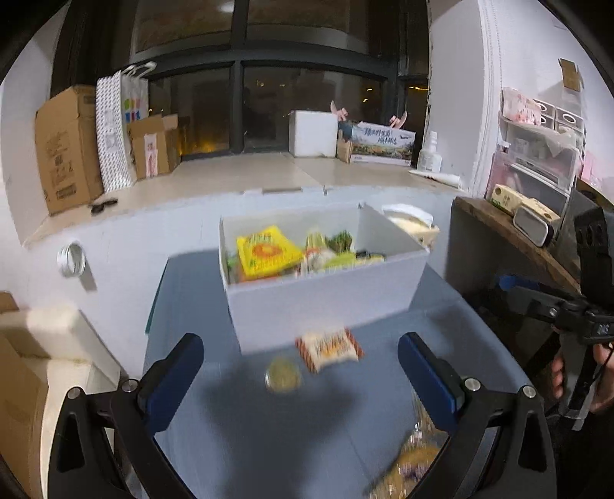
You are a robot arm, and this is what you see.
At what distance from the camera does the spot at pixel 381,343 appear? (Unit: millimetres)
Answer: 322 millimetres
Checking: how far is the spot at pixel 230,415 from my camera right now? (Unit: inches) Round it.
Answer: 9 inches
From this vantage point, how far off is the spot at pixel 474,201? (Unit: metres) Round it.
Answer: 0.60 metres
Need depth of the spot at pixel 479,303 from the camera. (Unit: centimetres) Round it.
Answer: 107 centimetres
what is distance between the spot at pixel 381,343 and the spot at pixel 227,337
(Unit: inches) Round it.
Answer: 9 inches
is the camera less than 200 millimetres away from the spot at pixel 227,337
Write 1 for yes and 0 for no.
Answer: 0
